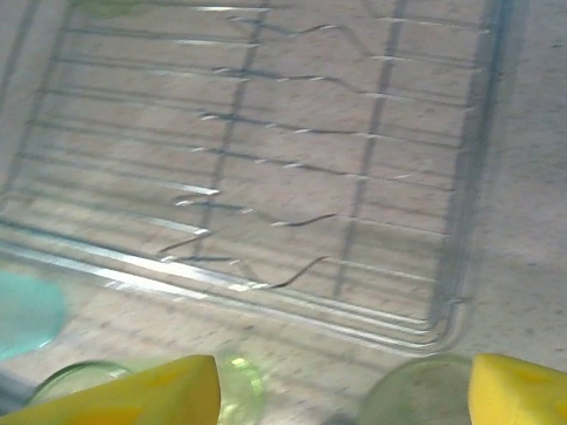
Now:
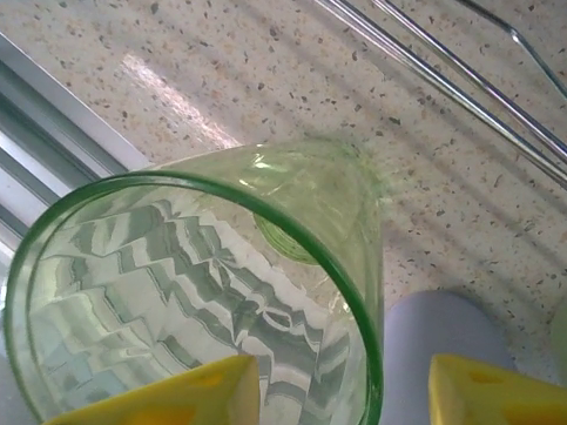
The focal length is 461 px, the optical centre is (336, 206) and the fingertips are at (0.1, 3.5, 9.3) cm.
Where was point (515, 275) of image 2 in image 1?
[363, 390]
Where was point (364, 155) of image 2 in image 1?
[241, 355]
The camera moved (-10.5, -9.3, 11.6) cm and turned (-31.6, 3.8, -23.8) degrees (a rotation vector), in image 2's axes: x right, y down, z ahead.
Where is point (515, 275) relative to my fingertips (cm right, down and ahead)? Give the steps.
Same point in image 1: (363, 390)
Lens distortion: small
With the camera's turn undone = (363, 390) rotated by (31.6, -3.8, 23.8) degrees = (311, 122)
Parallax in x = 311 - 515 = -204 px
Pixels from centre = 311 - 336 = -25 px
Depth = (focal length × move right - pixels from centre × move ahead) / parallax = (461 × (-10.5) - (-25) × 11.6) / (-204) = (-4840.5 - (-290)) / (-204) = -4550.5 / (-204) = 22.3 cm
Right of the camera = (x - centre x) × depth / focal length = (515 - 336) × 22.3 / 461 = 8.7 cm
Down from the camera = (y - centre y) × depth / focal length = (275 - 206) × 22.3 / 461 = 3.3 cm
From the fingertips = (right, down, depth) - fingertips = (8.7, 3.3, 22.3) - (0.1, 3.5, 9.3) = (8.6, -0.2, 13.0) cm
Would the fingertips close on that exact spot? no
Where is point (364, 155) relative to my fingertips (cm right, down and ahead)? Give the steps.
Same point in image 1: (241, 355)
Lens distortion: small
With the camera's turn undone = (241, 355) rotated by (31.6, -3.8, 23.8) degrees = (209, 42)
Parallax in x = 209 - 364 = -155 px
Pixels from centre = 209 - 336 = -127 px
Depth = (focal length × move right - pixels from centre × move ahead) / parallax = (461 × (-10.5) - (-127) × 11.6) / (-155) = (-4840.5 - (-1473.2)) / (-155) = -3367.3 / (-155) = 21.7 cm
Right of the camera = (x - centre x) × depth / focal length = (364 - 336) × 21.7 / 461 = 1.3 cm
Down from the camera = (y - centre y) × depth / focal length = (155 - 206) × 21.7 / 461 = -2.4 cm
From the fingertips = (right, down, depth) - fingertips = (1.3, -2.4, 21.7) - (0.1, 3.5, 9.3) = (1.2, -5.9, 12.4) cm
Would the fingertips close on that exact spot? no
